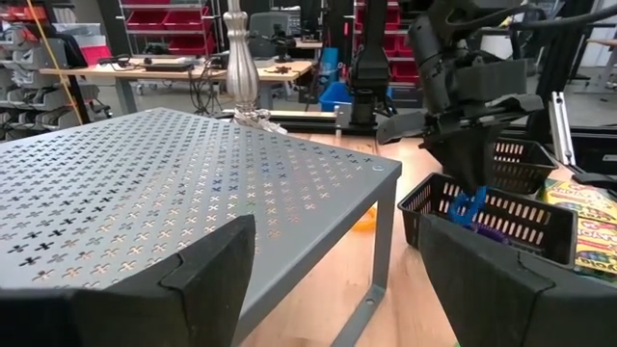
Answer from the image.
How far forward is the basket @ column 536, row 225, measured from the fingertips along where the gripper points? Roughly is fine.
approx. 21 cm
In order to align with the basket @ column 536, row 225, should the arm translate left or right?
right
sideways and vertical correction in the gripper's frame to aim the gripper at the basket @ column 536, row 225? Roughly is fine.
right 24 cm, then down 11 cm
